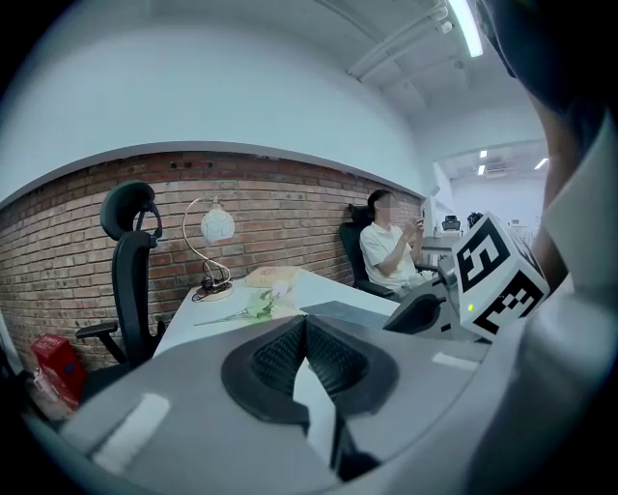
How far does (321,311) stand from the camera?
0.377 m

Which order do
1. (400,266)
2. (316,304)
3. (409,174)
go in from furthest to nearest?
(409,174) → (400,266) → (316,304)

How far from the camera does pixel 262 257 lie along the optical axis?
80.8cm

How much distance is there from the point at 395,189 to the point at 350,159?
1.038 meters

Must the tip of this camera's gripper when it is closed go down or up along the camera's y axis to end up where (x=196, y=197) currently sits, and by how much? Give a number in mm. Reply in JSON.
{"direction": "up", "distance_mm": 292}

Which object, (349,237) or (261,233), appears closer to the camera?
(261,233)

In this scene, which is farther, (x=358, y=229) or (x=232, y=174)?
(x=358, y=229)

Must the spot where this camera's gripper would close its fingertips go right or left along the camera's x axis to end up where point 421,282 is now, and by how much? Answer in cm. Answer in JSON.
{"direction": "right", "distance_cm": 61.2}

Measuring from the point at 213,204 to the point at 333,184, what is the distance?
0.870m

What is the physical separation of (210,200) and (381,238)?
1.064m

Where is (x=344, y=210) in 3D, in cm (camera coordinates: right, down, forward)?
(31.5, -28.1, 114.5)

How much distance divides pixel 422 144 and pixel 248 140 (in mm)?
3046

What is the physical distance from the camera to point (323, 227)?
3.406ft

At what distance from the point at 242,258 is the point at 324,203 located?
2.217ft

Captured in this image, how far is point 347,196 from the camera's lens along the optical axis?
1.163 m

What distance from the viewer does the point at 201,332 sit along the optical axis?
0.286 metres

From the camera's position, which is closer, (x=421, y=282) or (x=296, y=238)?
(x=421, y=282)

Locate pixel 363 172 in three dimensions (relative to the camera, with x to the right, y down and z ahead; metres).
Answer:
(0.493, -0.613, 1.117)

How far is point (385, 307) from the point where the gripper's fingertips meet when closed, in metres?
0.353

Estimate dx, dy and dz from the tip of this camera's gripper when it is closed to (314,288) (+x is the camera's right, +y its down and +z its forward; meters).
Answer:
(0.026, 0.115, 0.437)

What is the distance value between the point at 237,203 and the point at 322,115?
87.4 cm

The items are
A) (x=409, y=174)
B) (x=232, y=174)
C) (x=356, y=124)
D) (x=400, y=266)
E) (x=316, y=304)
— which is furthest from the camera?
(x=409, y=174)

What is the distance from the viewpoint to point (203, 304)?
0.437 m

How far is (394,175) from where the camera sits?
1388 mm

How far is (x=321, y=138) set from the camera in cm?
84.8

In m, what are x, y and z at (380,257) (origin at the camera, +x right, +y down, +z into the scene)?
(0.496, 0.084, 0.893)

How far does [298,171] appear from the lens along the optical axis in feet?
3.017
